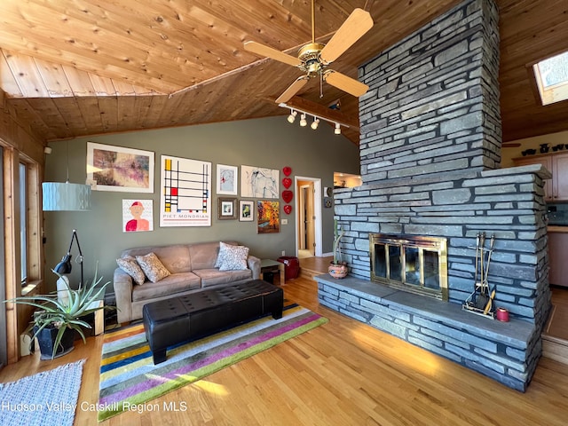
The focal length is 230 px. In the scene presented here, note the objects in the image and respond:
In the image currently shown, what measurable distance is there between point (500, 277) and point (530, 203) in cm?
70

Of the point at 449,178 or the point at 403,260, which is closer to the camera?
the point at 449,178

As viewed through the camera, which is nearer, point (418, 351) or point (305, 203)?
point (418, 351)

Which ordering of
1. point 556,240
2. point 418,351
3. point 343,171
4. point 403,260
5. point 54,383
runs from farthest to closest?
point 343,171 → point 556,240 → point 403,260 → point 418,351 → point 54,383

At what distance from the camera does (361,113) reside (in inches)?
138

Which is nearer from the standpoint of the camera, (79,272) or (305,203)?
(79,272)

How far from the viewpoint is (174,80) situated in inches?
100

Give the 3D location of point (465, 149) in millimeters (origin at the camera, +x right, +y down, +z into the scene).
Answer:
(1860, -650, 2400)

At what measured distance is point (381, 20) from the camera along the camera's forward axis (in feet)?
8.30

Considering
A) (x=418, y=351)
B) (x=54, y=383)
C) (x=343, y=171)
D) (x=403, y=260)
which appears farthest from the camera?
(x=343, y=171)

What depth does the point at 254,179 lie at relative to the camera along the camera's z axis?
4.92 metres

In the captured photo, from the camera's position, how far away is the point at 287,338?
2531mm

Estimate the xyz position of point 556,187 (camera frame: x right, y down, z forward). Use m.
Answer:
(4.62, -0.43, 3.98)

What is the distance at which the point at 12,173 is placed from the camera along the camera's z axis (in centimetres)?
215

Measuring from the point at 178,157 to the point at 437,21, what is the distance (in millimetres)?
3964

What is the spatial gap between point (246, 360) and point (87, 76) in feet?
9.94

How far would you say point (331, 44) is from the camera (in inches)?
60.6

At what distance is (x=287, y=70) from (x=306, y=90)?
111cm

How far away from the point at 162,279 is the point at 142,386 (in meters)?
1.60

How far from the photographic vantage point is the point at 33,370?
205 centimetres

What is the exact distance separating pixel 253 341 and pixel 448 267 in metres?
2.22

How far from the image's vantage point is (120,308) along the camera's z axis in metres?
2.83

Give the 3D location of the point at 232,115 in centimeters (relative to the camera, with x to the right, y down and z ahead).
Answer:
(-96, -180, 433)
